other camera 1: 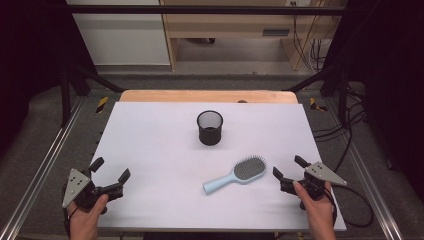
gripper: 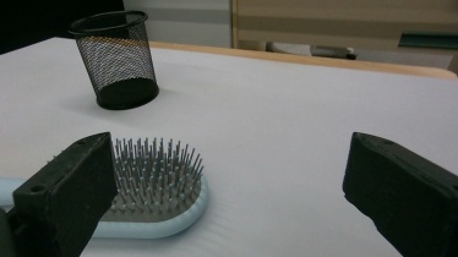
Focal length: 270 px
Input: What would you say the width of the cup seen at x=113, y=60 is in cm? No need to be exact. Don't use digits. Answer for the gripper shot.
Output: eight centimetres
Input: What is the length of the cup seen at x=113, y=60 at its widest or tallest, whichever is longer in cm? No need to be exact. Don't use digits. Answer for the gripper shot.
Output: thirteen centimetres
